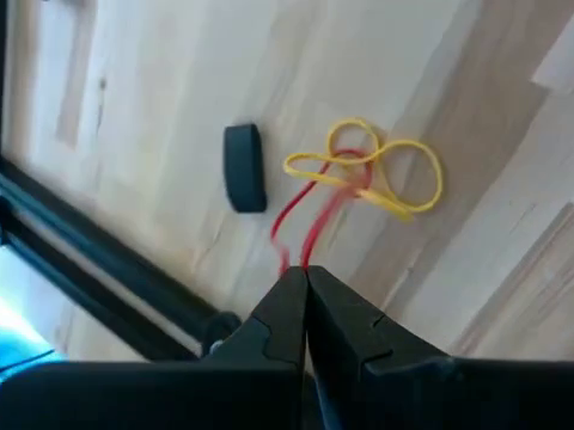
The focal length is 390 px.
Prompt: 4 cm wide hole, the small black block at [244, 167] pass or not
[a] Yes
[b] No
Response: a

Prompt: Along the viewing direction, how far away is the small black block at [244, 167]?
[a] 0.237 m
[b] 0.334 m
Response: a

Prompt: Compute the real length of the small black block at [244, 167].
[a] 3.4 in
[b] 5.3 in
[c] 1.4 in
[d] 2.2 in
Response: d

